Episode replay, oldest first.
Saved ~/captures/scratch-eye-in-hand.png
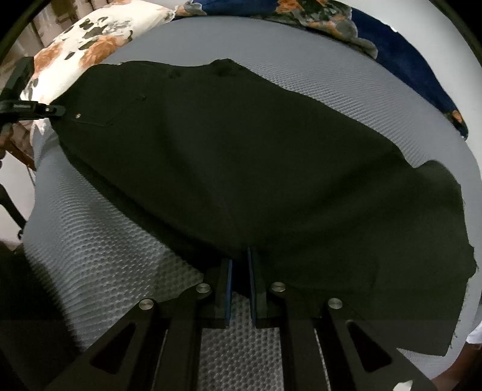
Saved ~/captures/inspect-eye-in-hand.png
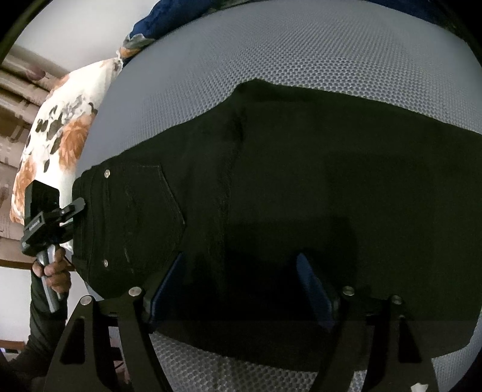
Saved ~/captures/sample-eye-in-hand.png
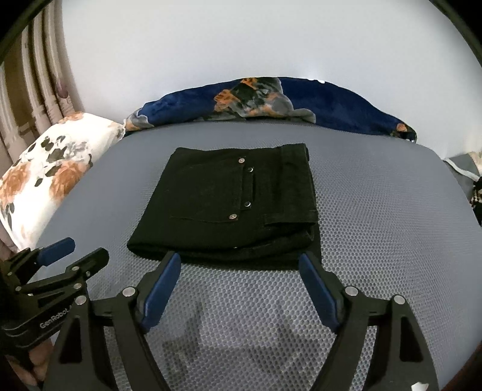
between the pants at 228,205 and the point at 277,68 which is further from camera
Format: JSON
{"value": "point at 277,68"}

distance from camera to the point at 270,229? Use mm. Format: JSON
{"value_mm": 203}

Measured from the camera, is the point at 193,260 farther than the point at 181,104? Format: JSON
{"value": false}

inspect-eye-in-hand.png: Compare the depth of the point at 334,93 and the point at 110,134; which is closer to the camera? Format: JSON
{"value": "point at 334,93"}

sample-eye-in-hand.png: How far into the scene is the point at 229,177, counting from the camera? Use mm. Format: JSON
{"value_mm": 277}

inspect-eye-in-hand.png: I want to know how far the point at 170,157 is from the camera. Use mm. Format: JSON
{"value_mm": 178}

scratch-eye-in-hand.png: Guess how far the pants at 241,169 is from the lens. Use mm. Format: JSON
{"value_mm": 150}

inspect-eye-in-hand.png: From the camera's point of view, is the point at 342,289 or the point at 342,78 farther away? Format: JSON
{"value": "point at 342,78"}

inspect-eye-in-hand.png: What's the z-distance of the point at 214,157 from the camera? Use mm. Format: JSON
{"value_mm": 155}

